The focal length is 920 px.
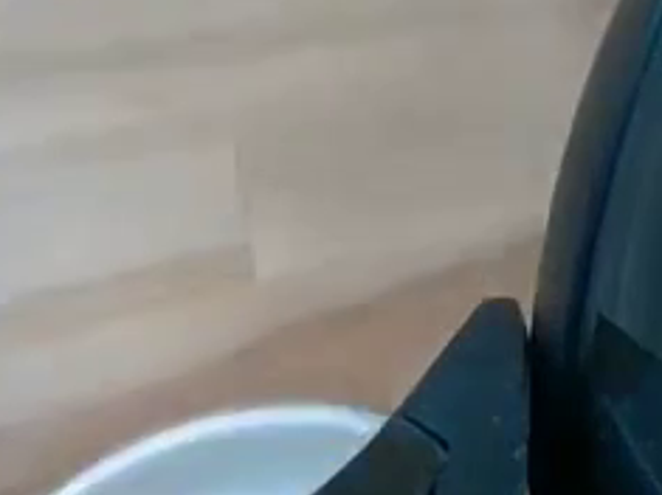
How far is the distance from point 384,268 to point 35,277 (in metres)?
0.100

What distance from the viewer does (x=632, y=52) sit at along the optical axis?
0.087 m

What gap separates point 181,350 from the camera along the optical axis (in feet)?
0.902

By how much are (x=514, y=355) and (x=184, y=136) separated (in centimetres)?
18.9

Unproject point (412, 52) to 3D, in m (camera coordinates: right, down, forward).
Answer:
(0.025, -0.060, 0.277)

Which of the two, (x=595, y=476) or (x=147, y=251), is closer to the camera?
(x=595, y=476)

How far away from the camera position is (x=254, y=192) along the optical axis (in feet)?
0.890

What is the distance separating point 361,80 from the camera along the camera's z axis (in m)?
0.274

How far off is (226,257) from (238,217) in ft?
0.039

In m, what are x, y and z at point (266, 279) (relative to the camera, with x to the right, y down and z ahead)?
(-0.018, 0.009, 0.278)

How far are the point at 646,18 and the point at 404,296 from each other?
0.212 m

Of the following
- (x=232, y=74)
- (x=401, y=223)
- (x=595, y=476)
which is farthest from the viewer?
(x=401, y=223)

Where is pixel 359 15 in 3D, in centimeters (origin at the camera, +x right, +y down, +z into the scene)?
(0.9, -6.9, 27.0)

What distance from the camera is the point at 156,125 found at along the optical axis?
259 mm

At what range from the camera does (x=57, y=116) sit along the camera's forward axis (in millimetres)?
251

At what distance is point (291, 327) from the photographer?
0.931 ft

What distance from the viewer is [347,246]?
284mm

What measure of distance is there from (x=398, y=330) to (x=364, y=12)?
0.101 meters

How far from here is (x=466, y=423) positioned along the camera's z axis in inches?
2.87

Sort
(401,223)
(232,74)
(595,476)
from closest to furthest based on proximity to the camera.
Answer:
(595,476) < (232,74) < (401,223)

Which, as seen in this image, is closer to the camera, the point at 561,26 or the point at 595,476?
the point at 595,476

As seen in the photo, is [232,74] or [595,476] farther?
[232,74]
